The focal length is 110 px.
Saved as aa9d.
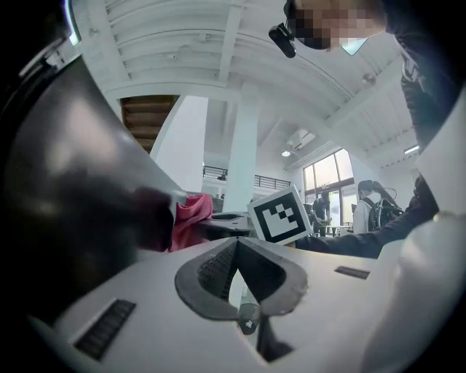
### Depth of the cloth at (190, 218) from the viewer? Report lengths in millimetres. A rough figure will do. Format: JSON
{"estimate_mm": 173}

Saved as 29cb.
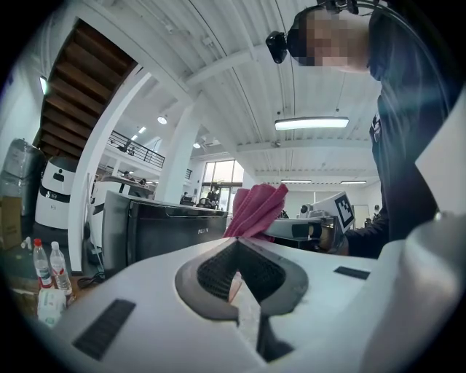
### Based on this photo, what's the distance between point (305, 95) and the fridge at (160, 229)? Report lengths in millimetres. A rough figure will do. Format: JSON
{"estimate_mm": 2135}

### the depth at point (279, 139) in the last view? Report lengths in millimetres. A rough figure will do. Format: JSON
{"estimate_mm": 2422}

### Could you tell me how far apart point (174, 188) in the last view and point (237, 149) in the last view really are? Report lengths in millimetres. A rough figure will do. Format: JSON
{"estimate_mm": 2064}

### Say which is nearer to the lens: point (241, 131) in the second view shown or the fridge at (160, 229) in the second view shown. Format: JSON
{"estimate": "fridge at (160, 229) in the second view shown"}

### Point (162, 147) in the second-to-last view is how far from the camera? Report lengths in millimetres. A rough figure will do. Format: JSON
{"estimate_mm": 1085}

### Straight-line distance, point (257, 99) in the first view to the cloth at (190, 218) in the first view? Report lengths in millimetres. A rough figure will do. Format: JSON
{"estimate_mm": 1555}

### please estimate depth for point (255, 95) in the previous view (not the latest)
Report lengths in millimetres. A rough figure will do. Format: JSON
{"estimate_mm": 1201}

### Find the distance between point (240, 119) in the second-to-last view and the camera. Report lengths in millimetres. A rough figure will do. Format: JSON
{"estimate_mm": 1036}

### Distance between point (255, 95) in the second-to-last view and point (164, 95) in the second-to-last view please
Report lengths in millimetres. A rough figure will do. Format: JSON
{"estimate_mm": 1569}

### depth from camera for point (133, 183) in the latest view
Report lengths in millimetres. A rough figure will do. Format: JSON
{"estimate_mm": 1092}

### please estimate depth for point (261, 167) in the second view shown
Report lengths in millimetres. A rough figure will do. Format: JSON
{"estimate_mm": 4094}

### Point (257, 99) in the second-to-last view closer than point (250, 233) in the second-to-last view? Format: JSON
{"estimate": false}

